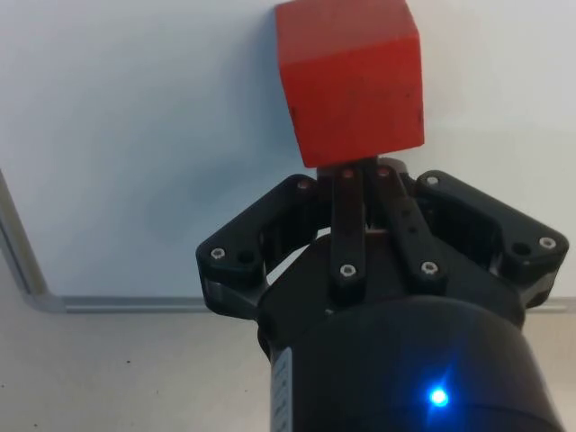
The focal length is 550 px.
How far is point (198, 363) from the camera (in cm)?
44.7
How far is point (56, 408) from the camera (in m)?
0.491
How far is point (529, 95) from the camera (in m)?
0.267
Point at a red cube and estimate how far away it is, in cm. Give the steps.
Location: (350, 80)
Endpoints: (284, 85), (421, 74)
Span in the image = √((421 − 284)² + (85 − 74)²) = 137 px
True span ≈ 4.5 cm
Distance from the camera = focal length × true span / span in the image = 550 × 4.5 / 137 = 18.1 cm
